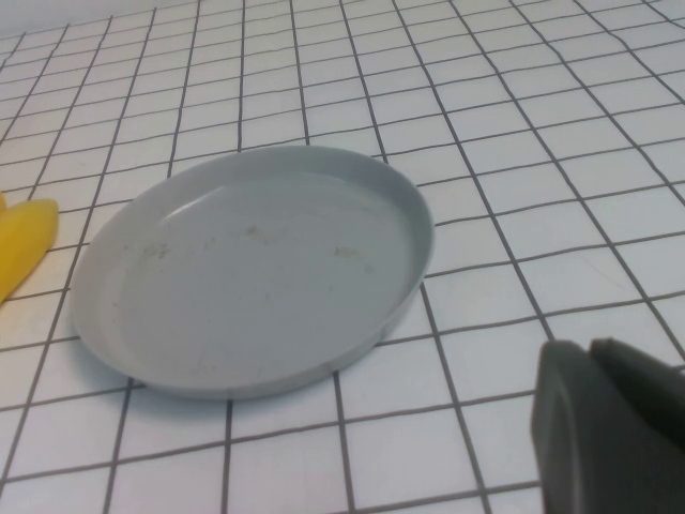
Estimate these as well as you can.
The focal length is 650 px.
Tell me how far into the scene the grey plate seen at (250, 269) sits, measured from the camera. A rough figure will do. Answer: 35 cm
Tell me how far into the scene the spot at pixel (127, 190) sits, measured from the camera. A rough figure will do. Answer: 44 cm
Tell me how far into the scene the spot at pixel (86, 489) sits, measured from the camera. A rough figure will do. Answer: 27 cm
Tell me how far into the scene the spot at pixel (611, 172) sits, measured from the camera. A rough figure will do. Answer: 38 cm
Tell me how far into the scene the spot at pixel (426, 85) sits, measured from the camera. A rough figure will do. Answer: 50 cm
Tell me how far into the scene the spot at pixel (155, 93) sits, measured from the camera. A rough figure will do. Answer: 55 cm
